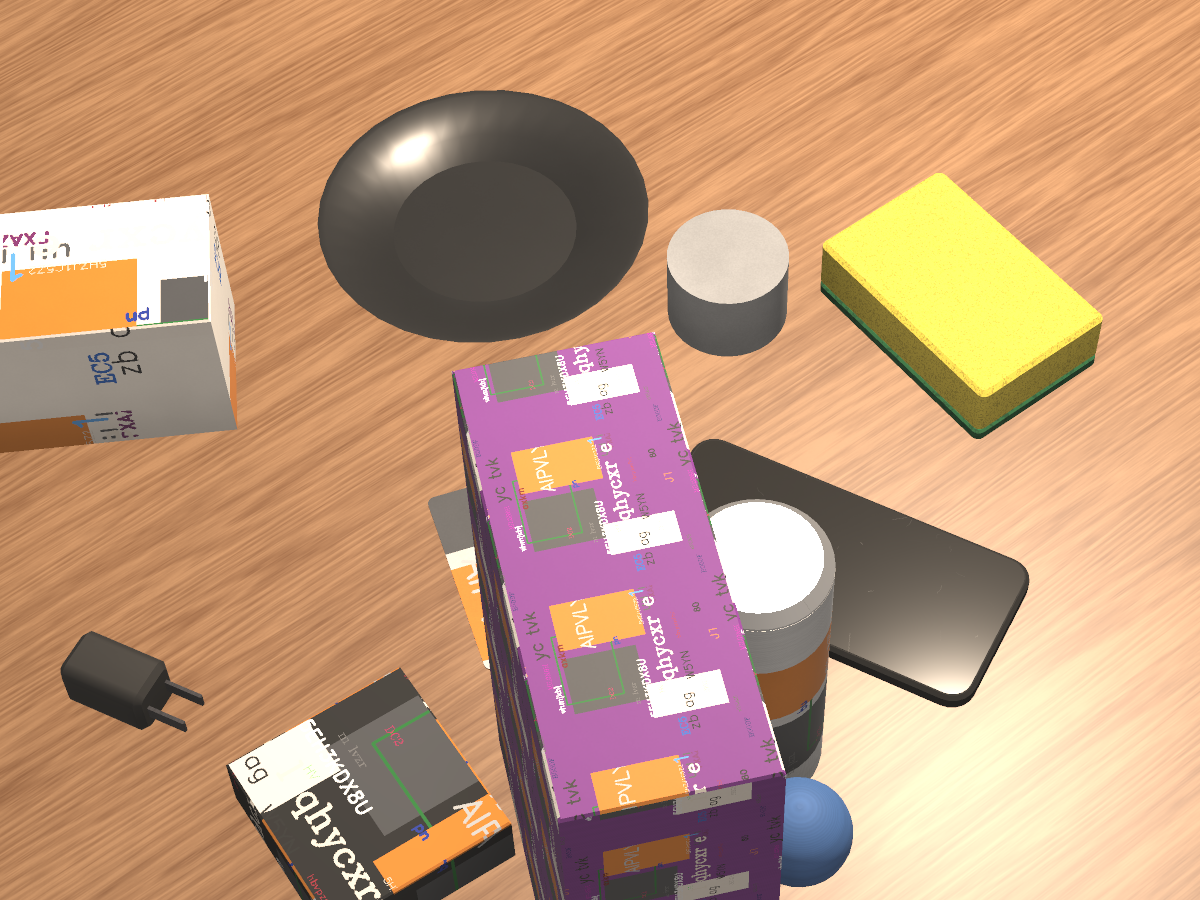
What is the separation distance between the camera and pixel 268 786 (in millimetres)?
964

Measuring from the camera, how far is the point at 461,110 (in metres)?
1.174

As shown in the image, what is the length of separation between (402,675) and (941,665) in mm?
207

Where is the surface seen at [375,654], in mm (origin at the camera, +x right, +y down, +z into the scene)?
(-88, 80, 1027)

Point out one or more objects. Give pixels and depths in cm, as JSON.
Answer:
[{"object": "box", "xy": [614, 635], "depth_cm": 75.2}, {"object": "charger", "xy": [122, 682], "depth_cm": 99.6}]

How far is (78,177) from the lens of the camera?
117.7cm

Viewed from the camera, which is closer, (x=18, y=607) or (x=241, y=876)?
(x=241, y=876)

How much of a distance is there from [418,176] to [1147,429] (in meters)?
0.337

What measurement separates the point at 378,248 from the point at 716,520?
11.69 inches

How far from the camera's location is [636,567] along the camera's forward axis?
2.511ft

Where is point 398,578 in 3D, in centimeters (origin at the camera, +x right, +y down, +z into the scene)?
(-8.1, 5.1, 104.8)

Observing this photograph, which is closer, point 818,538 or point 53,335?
point 818,538

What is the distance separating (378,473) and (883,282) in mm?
223

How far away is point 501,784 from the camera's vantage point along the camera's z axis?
992 mm

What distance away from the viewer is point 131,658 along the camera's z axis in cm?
100.2

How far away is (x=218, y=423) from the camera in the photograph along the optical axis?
1.087m

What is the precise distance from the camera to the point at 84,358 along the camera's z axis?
3.423 feet

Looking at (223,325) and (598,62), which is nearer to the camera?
(223,325)
